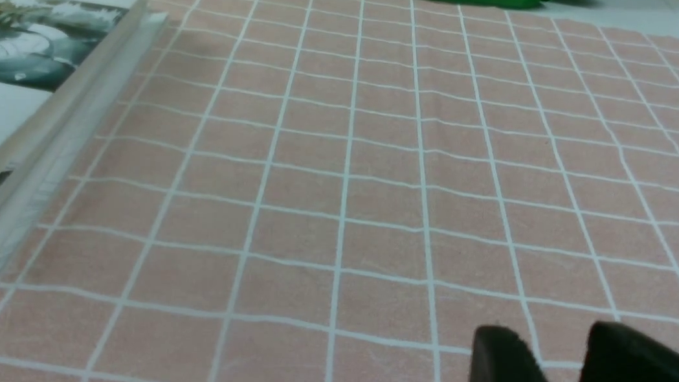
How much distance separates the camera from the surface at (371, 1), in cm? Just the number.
57.9
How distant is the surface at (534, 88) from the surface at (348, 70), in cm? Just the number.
15.3
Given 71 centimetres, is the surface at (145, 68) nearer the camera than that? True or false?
true
